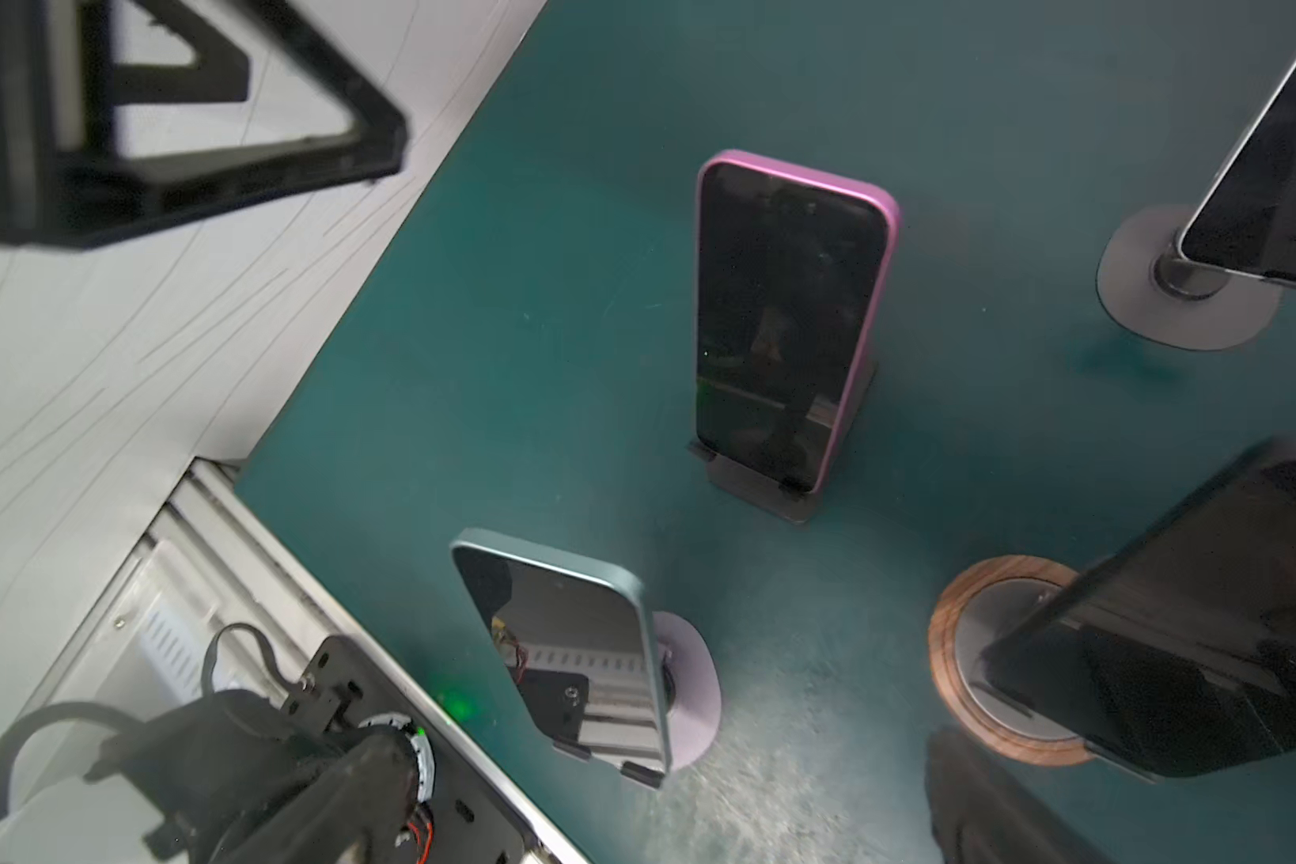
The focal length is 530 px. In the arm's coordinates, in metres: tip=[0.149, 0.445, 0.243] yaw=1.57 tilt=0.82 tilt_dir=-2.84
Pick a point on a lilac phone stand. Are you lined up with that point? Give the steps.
Lilac phone stand: at (688, 690)
Going straight down, the gripper lands at: (779, 678)
Offset right in the picture ~ -0.052 m
Offset up in the picture ~ -0.007 m
Picture right, in the arm's axes = (cos(yaw), sin(yaw)) = (cos(1.57), sin(1.57)) = (0.001, 1.000)
Picture up, in the arm's axes = (-sin(yaw), cos(yaw)) = (-1.000, 0.001)
Move = offset right * picture right + offset up * picture up = -0.052 * (0.001, 1.000) + (-0.007) * (-1.000, 0.001) = (0.007, -0.052) m
Target = tip + move = (0.149, 0.445) + (0.007, -0.052) = (0.156, 0.393) m
Length of the move = sqrt(0.007**2 + (-0.052)**2) = 0.052 m
Lined up (within 0.02 m)? 0.052 >= 0.02, so no
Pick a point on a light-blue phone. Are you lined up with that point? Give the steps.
Light-blue phone: at (570, 658)
Going straight down, the gripper lands at: (779, 678)
Offset right in the picture ~ -0.063 m
Offset up in the picture ~ 0.013 m
Picture right, in the arm's axes = (cos(yaw), sin(yaw)) = (cos(1.57), sin(1.57)) = (0.001, 1.000)
Picture up, in the arm's axes = (-sin(yaw), cos(yaw)) = (-1.000, 0.001)
Move = offset right * picture right + offset up * picture up = -0.063 * (0.001, 1.000) + 0.013 * (-1.000, 0.001) = (-0.013, -0.063) m
Target = tip + move = (0.149, 0.445) + (-0.013, -0.063) = (0.136, 0.382) m
Length of the move = sqrt((-0.013)**2 + (-0.063)**2) = 0.064 m
Lined up (within 0.02 m)? 0.064 >= 0.02, so no
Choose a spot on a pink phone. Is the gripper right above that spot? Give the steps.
Pink phone: at (783, 322)
Going straight down, the gripper lands at: (779, 678)
Offset right in the picture ~ 0.024 m
Offset up in the picture ~ 0.131 m
Picture right, in the arm's axes = (cos(yaw), sin(yaw)) = (cos(1.57), sin(1.57)) = (0.001, 1.000)
Picture up, in the arm's axes = (-sin(yaw), cos(yaw)) = (-1.000, 0.001)
Move = offset right * picture right + offset up * picture up = 0.024 * (0.001, 1.000) + 0.131 * (-1.000, 0.001) = (-0.131, 0.024) m
Target = tip + move = (0.149, 0.445) + (-0.131, 0.024) = (0.018, 0.469) m
Length of the move = sqrt((-0.131)**2 + 0.024**2) = 0.133 m
Lined up (within 0.02 m)? 0.133 >= 0.02, so no
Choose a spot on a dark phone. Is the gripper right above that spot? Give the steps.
Dark phone: at (1234, 615)
Going straight down, the gripper lands at: (779, 678)
Offset right in the picture ~ 0.135 m
Offset up in the picture ~ 0.024 m
Picture right, in the arm's axes = (cos(yaw), sin(yaw)) = (cos(1.57), sin(1.57)) = (0.001, 1.000)
Picture up, in the arm's axes = (-sin(yaw), cos(yaw)) = (-1.000, 0.001)
Move = offset right * picture right + offset up * picture up = 0.135 * (0.001, 1.000) + 0.024 * (-1.000, 0.001) = (-0.024, 0.135) m
Target = tip + move = (0.149, 0.445) + (-0.024, 0.135) = (0.125, 0.580) m
Length of the move = sqrt((-0.024)**2 + 0.135**2) = 0.137 m
Lined up (within 0.02 m)? 0.137 >= 0.02, so no
